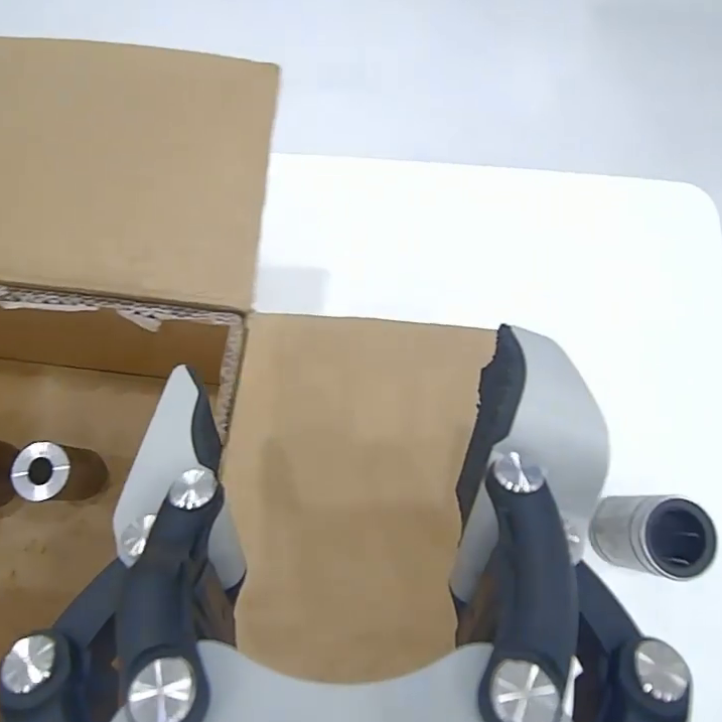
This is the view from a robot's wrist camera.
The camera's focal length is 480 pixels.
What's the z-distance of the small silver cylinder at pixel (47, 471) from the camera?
Depth: 31.6 cm.
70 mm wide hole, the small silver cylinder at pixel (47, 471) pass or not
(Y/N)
Y
